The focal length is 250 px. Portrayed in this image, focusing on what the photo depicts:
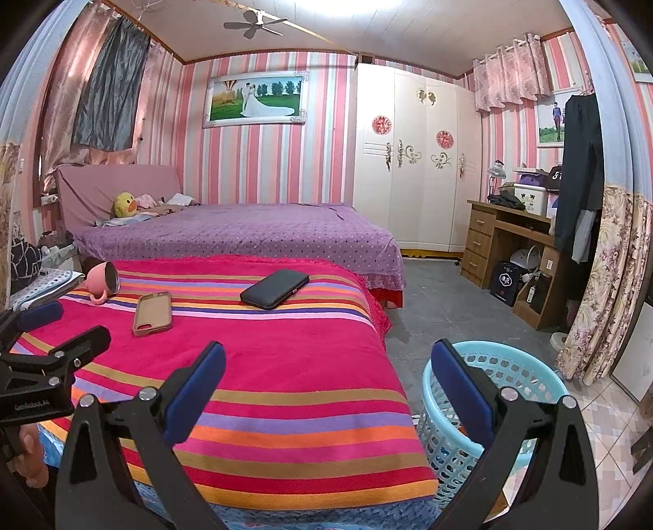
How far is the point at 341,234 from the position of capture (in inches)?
47.87

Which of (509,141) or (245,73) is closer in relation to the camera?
(509,141)

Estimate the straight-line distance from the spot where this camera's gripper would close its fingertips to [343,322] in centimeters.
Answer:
28.3

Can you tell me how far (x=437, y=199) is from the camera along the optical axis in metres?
2.511

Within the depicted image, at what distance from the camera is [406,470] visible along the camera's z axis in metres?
0.168

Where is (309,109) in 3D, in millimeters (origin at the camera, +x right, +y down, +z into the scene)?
(-221, -1933, 2640)

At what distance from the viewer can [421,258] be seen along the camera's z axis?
8.766 ft

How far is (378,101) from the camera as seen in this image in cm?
215.0

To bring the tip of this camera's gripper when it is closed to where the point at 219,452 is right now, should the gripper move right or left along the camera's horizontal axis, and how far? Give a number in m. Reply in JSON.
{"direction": "left", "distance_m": 0.100}

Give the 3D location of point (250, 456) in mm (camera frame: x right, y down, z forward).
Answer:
(-69, 172, 173)

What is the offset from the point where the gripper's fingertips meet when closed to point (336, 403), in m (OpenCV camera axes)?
(0.008, 0.111, 0.115)

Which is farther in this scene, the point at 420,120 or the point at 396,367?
the point at 420,120

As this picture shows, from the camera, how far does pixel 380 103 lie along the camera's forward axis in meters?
2.158

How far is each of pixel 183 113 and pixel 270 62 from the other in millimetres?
1310

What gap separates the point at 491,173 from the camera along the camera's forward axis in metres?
1.853

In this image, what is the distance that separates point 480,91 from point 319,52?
2.063 metres

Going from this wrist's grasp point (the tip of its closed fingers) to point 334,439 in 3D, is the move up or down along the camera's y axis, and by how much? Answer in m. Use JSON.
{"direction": "down", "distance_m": 0.129}

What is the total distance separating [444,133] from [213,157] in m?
2.781

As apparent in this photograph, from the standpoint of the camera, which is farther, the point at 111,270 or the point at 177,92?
the point at 177,92

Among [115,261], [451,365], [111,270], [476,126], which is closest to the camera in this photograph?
[451,365]

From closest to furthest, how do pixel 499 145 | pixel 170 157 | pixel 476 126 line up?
pixel 499 145, pixel 476 126, pixel 170 157

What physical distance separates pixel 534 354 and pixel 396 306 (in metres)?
0.887

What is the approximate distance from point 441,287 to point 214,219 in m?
1.795

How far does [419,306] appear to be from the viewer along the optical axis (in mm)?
1576

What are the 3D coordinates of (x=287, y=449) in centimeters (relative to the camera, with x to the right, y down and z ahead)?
(-3.7, 16.9, 18.7)

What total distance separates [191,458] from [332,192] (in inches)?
120.78

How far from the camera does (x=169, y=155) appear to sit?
8.477 feet
